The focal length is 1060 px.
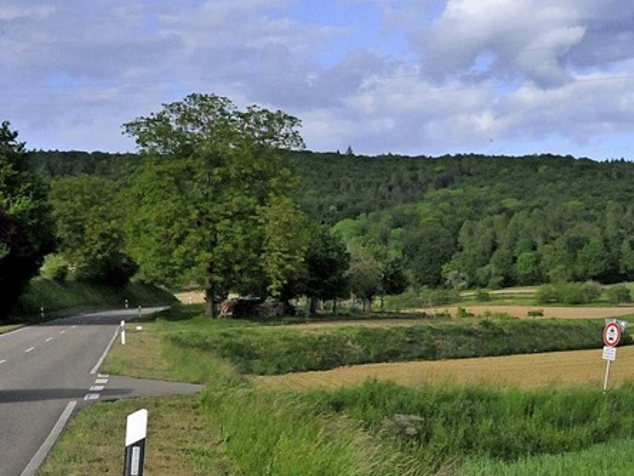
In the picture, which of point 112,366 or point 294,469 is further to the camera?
point 112,366

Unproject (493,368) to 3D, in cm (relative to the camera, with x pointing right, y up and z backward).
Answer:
(741, -547, -4441)

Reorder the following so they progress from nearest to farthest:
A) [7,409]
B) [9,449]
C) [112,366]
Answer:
[9,449] < [7,409] < [112,366]

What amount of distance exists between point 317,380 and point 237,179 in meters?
32.8

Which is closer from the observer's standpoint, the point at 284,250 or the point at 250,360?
the point at 250,360

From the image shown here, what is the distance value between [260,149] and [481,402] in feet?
146

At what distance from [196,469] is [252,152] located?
54.2 m

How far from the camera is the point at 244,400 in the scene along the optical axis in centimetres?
1730

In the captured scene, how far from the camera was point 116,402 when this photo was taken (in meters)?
19.2

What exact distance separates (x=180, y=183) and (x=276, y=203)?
617cm

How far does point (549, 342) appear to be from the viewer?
6051 centimetres

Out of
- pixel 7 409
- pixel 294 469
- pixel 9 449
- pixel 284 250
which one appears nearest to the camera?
pixel 294 469

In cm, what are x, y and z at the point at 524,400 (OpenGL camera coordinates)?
(479, -376, -2432)

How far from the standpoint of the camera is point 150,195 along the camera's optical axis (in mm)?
64829

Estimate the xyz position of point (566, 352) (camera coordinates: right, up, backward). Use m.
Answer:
(13.75, -6.31, -58.11)

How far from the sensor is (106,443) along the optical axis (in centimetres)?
1413

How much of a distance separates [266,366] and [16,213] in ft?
94.5

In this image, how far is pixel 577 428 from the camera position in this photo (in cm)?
2349

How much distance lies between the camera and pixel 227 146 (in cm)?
6541

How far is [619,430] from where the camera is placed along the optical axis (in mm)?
23830

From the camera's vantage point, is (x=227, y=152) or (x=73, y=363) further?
(x=227, y=152)

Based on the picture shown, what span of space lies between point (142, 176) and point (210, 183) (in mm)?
4172

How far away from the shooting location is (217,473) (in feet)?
39.5
